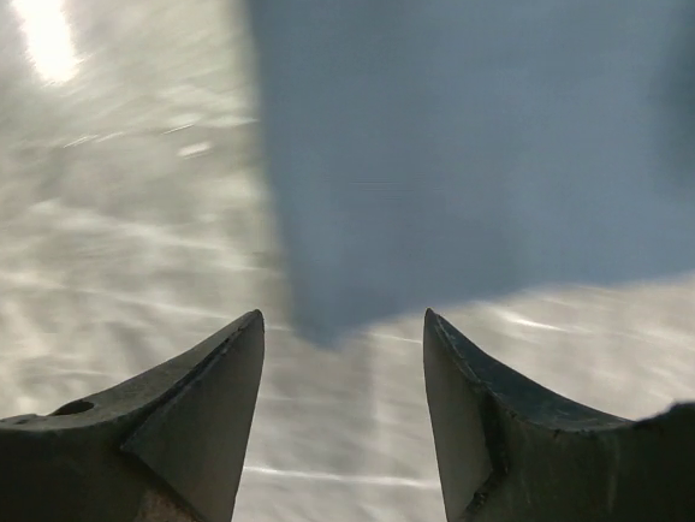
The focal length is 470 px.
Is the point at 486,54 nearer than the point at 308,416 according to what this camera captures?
Yes

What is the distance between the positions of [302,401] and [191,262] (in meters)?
0.08

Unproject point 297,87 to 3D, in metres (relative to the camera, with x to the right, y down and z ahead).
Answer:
(-0.019, -0.068, 0.184)

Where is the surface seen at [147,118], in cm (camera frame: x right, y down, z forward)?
(-7.4, -5.3, 17.6)

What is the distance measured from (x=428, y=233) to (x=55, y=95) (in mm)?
154

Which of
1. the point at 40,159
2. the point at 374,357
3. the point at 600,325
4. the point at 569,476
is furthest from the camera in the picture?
the point at 600,325

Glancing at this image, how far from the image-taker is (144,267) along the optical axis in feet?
0.63

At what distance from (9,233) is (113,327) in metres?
0.05

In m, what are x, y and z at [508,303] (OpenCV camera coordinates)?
(0.080, 0.021, 0.233)

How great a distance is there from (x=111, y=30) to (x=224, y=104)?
0.04 m

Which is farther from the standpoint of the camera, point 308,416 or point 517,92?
point 308,416

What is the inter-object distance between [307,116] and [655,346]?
0.23 meters

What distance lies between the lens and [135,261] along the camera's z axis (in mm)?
189

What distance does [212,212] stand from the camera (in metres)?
0.19

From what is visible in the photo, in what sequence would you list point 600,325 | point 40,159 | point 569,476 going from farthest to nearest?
1. point 600,325
2. point 40,159
3. point 569,476

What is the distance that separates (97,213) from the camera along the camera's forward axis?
0.18 m

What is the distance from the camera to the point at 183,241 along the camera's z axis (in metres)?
0.19

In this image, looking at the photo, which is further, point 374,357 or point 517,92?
point 374,357

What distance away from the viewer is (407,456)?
9.70 inches

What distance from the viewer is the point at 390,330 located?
0.22 meters

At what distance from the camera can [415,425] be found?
0.24 meters

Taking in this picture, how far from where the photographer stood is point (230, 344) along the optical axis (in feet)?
0.38
